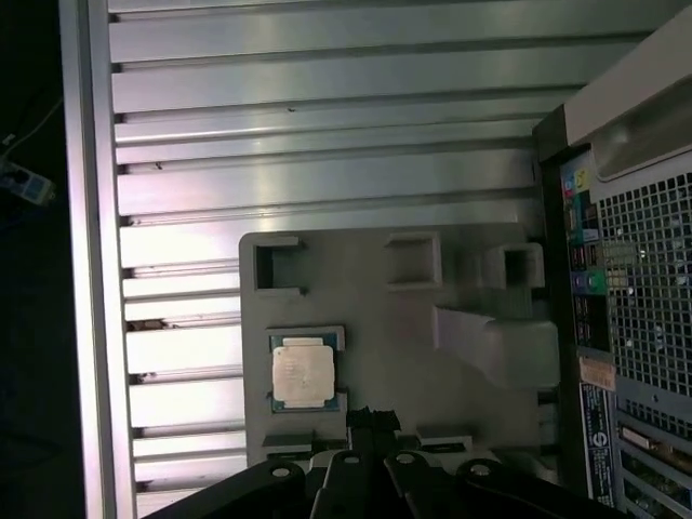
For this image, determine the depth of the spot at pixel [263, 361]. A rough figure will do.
Approximately 0.31 m.

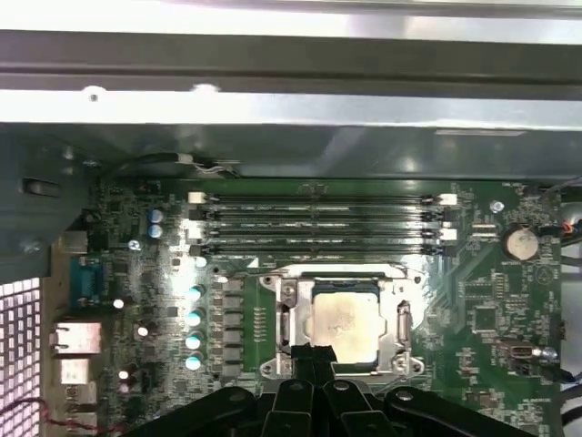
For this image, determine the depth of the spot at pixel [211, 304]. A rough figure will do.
Approximately 0.23 m.

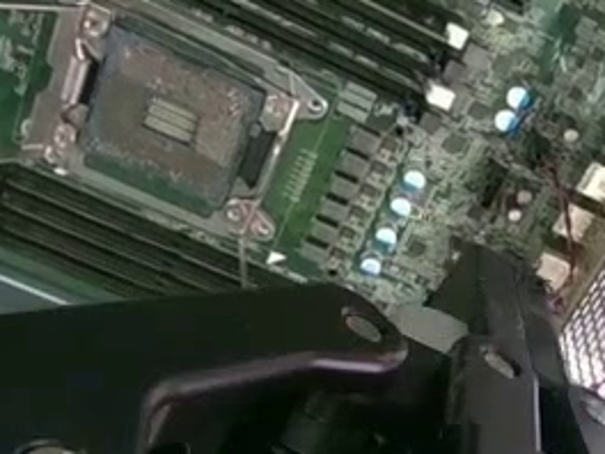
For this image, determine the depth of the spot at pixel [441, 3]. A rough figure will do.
Approximately 0.33 m.

